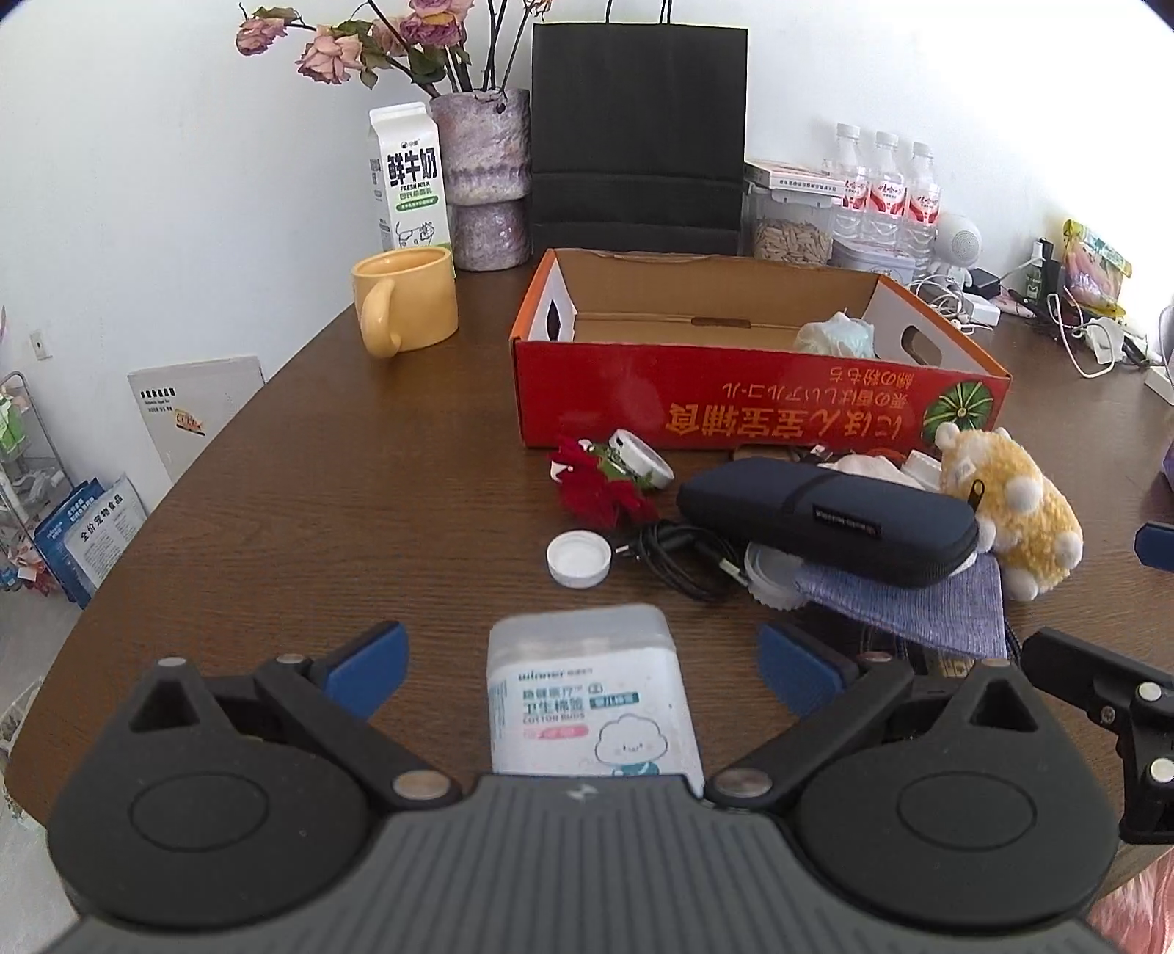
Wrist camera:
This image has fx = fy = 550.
In a list sorted by increasing x-coordinate, would an object exactly at the image centre come before or after the yellow mug?
Answer: after
If I'm setting the yellow mug down, will it need more room than the white bottle cap seen at (577, 558)?
Answer: yes
If the yellow mug gets towed away from the middle of the image, which side goes first, left or right?
Answer: left
Suppose a robot drags the milk carton seen at (405, 140) a little to the right. Relative to the image, is that toward the centre or away from the centre?
Answer: toward the centre
Does moving the milk carton seen at (405, 140) to the image centre require increasing its x-coordinate?
Answer: yes
When rendering a z-buffer whose values increase with distance from the camera, which has the larger value, the yellow mug or the white bottle cap seen at (577, 558)?
Answer: the yellow mug
